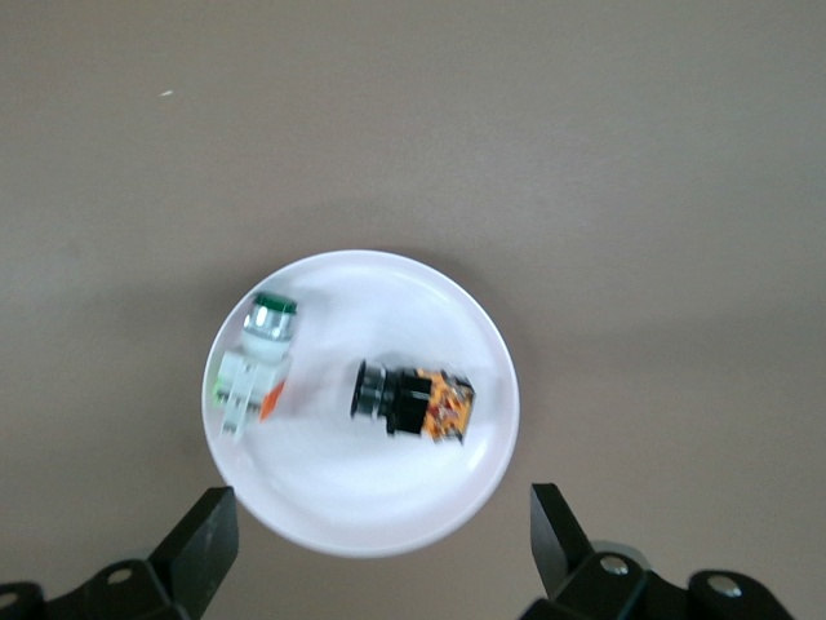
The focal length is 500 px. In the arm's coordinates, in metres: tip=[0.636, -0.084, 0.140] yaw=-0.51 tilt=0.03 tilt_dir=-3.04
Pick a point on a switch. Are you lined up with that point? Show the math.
Switch: pixel (416, 401)
Spot straight below the gripper: (398, 392)
Offset right in the image ≈ 0.010 m
Offset up in the image ≈ -0.005 m
Image right, in the arm's axes = (cos(yaw), sin(yaw)) = (cos(-0.51), sin(-0.51)) = (0.873, -0.488)
Image up, in the arm's axes = (-sin(yaw), cos(yaw)) = (0.488, 0.873)
Move = offset right · image right + offset up · image up = 0.010 · (0.873, -0.488) + (-0.005) · (0.488, 0.873) = (0.006, -0.009) m
New position = tip + move = (0.636, -0.084) + (0.006, -0.009) = (0.642, -0.093) m
Length of the move = √(0.006² + (-0.009)²) = 0.011 m
Lined up (within 0.02 m)? 0.011 < 0.02, so yes
